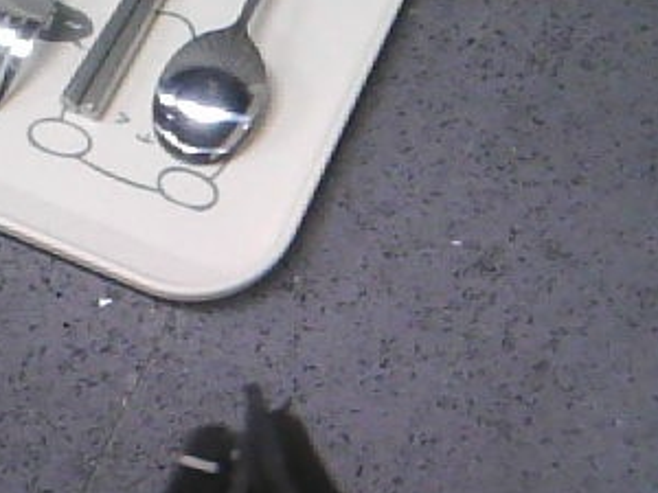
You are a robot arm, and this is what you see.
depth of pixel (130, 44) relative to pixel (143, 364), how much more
Approx. 2.0 inches.
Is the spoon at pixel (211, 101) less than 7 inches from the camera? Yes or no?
No.
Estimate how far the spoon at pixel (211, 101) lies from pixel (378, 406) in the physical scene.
Approx. 4.5 inches.
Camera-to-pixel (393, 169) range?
Approx. 14.1 inches.
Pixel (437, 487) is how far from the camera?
Approx. 12.2 inches.
